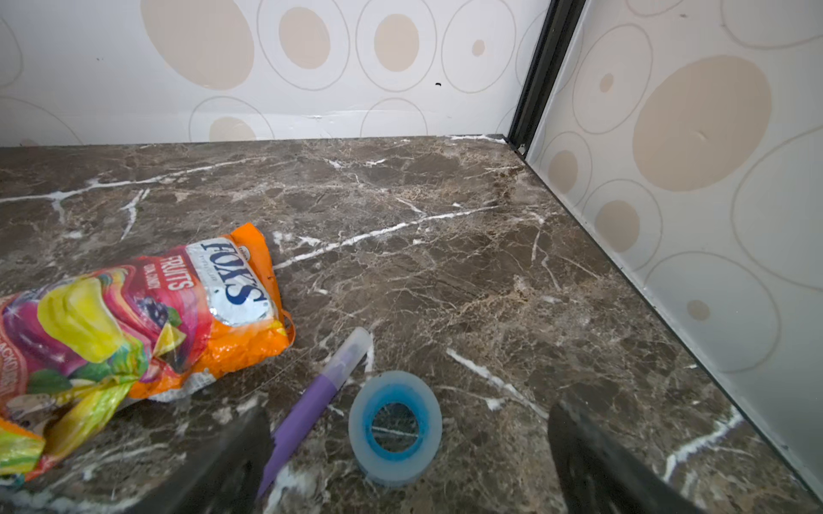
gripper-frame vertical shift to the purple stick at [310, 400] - Down by 2.1 inches
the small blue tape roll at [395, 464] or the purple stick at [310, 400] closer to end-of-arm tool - The small blue tape roll
